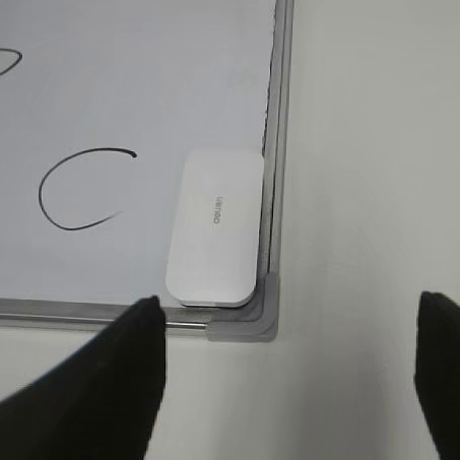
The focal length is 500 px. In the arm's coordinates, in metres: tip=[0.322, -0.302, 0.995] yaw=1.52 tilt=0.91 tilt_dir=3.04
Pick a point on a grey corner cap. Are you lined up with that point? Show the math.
Grey corner cap: at (247, 326)
Spot straight below the gripper: (263, 426)
Gap right in the image ≈ -0.012 m
Gap up in the image ≈ 0.061 m
Image right, in the arm's axes = (cos(yaw), sin(yaw)) = (cos(1.52), sin(1.52)) = (0.051, 0.999)
Image up, in the arm's axes = (-sin(yaw), cos(yaw)) = (-0.999, 0.051)
Move = gap right × image right + gap up × image up = -0.012 × (0.051, 0.999) + 0.061 × (-0.999, 0.051) = (-0.062, -0.009) m
Target = tip + move = (0.322, -0.302) + (-0.062, -0.009) = (0.260, -0.311) m
Length of the move = √((-0.062)² + (-0.009)²) = 0.063 m
Lined up (within 0.02 m)? 0.063 ≥ 0.02, so no
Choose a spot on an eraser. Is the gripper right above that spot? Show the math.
Eraser: at (215, 226)
Spot straight below the gripper: (263, 426)
Gap right in the image ≈ -0.037 m
Gap up in the image ≈ 0.130 m
Image right, in the arm's axes = (cos(yaw), sin(yaw)) = (cos(1.52), sin(1.52)) = (0.051, 0.999)
Image up, in the arm's axes = (-sin(yaw), cos(yaw)) = (-0.999, 0.051)
Move = gap right × image right + gap up × image up = -0.037 × (0.051, 0.999) + 0.130 × (-0.999, 0.051) = (-0.132, -0.030) m
Target = tip + move = (0.322, -0.302) + (-0.132, -0.030) = (0.190, -0.332) m
Length of the move = √((-0.132)² + (-0.030)²) = 0.135 m
Lined up (within 0.02 m)? 0.135 ≥ 0.02, so no
